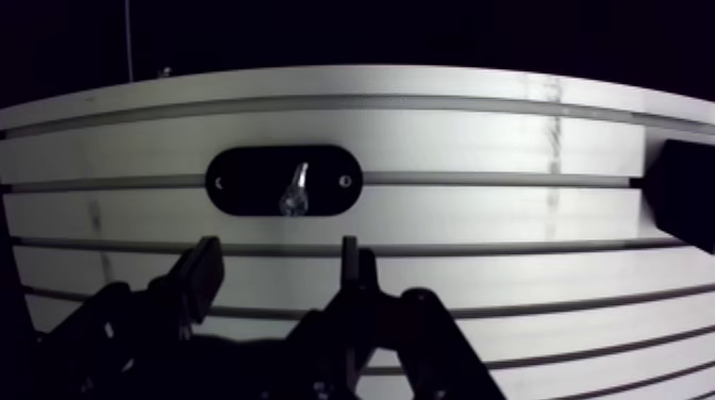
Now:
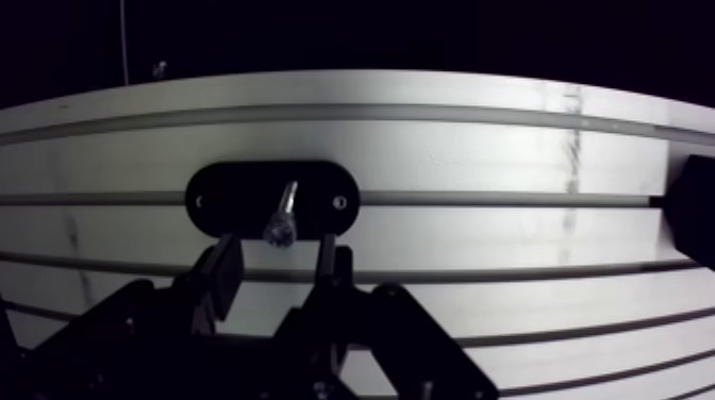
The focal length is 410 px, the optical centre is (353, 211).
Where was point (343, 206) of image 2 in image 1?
[348, 185]
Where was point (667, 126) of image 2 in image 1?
[644, 113]
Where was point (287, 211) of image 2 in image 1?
[300, 186]
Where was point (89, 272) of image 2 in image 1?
[110, 253]
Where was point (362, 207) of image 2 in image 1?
[365, 187]
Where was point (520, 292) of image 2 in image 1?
[511, 265]
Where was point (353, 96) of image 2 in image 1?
[355, 88]
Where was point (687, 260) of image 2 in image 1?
[670, 238]
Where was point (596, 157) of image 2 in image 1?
[576, 141]
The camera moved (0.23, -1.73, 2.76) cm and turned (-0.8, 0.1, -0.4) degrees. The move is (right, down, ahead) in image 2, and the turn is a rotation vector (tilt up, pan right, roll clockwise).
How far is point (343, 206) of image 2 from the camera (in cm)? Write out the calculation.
Match in image 1: (348, 185)
Lens distortion: small
With the camera's turn undone = (348, 185) rotated by (0.8, -0.1, 0.4) degrees = (347, 179)
Parallax in y = 179 - 206 = -27 px
Pixels from centre = 179 - 211 = -32 px
Depth = (focal length · move down - pixels from centre · move ahead) / parallax = (410 · (-1.73) - (-32) · 2.76) / (-27) = (-709.3 - (-88.32)) / (-27) = -620.98 / (-27) = 23.0 cm
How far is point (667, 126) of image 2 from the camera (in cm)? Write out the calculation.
Match in image 1: (644, 113)
Lens distortion: too large to triangulate
Depth ≈ 21.8 cm
